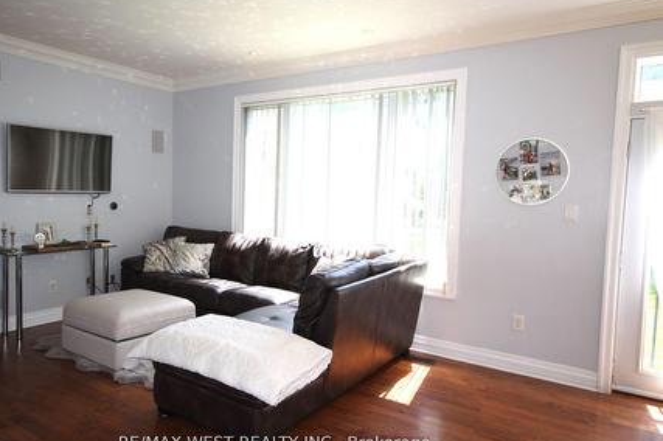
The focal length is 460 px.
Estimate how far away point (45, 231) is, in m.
4.488
